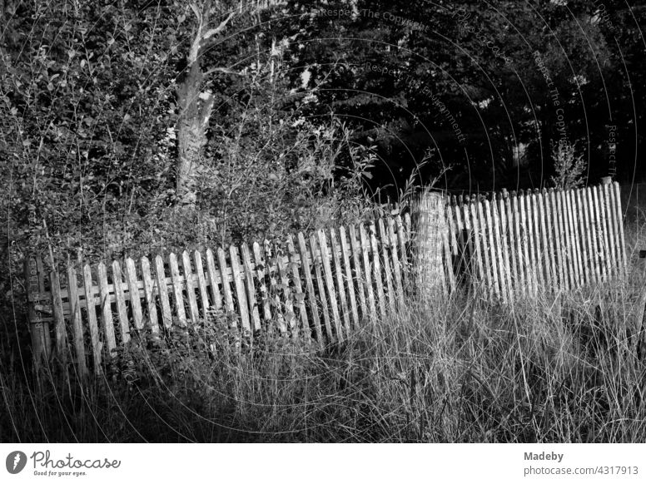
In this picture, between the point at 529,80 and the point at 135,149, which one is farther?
the point at 529,80

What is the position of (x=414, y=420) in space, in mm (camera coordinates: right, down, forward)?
(463, 906, 3090)

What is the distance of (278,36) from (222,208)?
10.8 m

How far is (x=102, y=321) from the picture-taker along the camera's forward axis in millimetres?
4435

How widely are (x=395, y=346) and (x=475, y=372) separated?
2.32ft

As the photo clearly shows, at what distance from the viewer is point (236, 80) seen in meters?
14.9

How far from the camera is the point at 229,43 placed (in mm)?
15231

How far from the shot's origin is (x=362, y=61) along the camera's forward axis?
59.4 feet

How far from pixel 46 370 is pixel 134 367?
2.03 feet

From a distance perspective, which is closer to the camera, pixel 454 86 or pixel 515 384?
pixel 515 384

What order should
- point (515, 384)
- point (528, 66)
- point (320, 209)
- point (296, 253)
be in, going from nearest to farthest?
1. point (515, 384)
2. point (296, 253)
3. point (320, 209)
4. point (528, 66)

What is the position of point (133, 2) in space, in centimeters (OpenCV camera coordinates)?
(-359, -455, 1152)

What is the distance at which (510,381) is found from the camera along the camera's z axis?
3546 millimetres

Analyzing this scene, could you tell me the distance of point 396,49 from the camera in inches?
825

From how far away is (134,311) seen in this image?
4498 mm

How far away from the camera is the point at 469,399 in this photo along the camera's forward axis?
11.2ft

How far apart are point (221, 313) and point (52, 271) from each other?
1258 millimetres

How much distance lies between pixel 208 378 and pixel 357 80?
18875 mm

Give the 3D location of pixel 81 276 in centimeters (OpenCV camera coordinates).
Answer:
(-177, 25, 447)

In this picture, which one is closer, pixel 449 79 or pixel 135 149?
pixel 135 149

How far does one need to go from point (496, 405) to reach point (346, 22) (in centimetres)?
1826

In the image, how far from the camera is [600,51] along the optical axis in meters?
17.6

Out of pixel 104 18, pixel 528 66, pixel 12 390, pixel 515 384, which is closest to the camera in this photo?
pixel 515 384
